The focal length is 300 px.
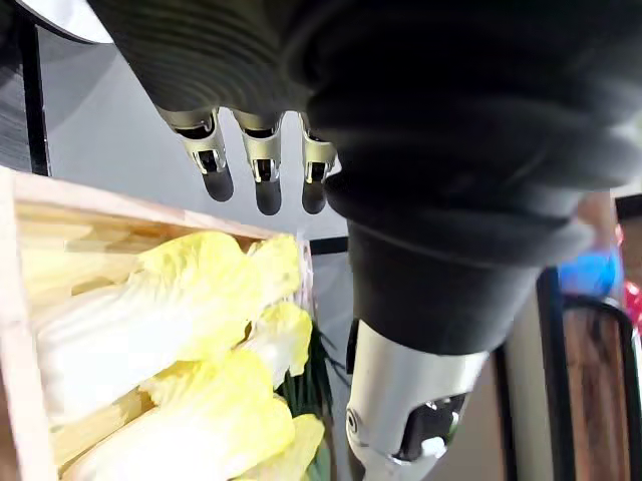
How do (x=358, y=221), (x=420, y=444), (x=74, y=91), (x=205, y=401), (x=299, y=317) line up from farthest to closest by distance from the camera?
(x=74, y=91) > (x=299, y=317) > (x=205, y=401) > (x=420, y=444) > (x=358, y=221)

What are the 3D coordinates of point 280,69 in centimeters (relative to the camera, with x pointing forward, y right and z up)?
(5.3, -0.8, 3.2)

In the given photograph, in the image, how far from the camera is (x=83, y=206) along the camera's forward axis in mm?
185

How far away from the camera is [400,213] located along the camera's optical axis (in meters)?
0.054

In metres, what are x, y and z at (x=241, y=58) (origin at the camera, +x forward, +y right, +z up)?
(0.054, -0.015, 0.034)

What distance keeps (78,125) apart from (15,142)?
16.3cm

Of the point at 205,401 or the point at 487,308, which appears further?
the point at 205,401

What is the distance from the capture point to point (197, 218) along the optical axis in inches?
11.33

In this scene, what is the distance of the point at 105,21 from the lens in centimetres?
7.2

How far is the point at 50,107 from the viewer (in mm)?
826

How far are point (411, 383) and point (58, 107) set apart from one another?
114.3cm

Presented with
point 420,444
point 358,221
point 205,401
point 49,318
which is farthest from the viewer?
point 205,401

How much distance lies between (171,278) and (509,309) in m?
0.213

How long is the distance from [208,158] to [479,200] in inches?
5.05

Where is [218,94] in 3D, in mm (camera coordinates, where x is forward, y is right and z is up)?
(70, -26, 36)

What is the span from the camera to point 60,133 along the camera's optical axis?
0.819 meters

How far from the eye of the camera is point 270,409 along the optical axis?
283 millimetres

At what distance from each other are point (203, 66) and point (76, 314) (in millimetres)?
176

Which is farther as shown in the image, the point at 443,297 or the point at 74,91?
the point at 74,91

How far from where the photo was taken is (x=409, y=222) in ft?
0.173

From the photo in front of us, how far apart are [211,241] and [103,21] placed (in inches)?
7.05

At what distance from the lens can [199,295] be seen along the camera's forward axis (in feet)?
0.740

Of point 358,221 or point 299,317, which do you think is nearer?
point 358,221
